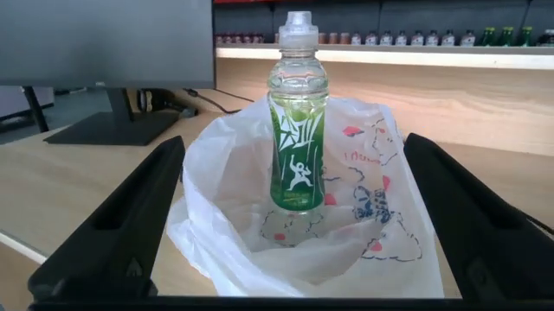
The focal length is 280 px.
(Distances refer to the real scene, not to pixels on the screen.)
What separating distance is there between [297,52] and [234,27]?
2180mm

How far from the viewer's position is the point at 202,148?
0.284 m

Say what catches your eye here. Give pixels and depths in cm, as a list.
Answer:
- white plastic shopping bag [346,234]: 34.6 cm
- green label [298,121]: 32.3 cm

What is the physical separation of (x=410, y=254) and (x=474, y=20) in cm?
203.9

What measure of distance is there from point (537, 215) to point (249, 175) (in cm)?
39.9

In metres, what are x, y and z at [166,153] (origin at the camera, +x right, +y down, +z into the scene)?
(-0.042, -0.001, 0.108)

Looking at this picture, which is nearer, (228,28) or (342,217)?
(342,217)

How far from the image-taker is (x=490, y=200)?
8.2 cm

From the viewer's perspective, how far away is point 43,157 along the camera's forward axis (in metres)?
0.619

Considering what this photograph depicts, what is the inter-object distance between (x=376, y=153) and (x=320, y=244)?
0.183 meters

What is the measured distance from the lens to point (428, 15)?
182.9cm

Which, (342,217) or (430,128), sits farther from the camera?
(430,128)

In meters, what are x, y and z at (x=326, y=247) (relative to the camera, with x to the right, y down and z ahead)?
(0.056, 0.105, 0.324)

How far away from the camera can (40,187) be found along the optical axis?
1.652ft

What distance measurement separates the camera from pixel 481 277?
77 millimetres

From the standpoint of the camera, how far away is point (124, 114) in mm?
734

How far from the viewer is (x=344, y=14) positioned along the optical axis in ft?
6.570

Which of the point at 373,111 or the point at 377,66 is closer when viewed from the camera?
the point at 373,111
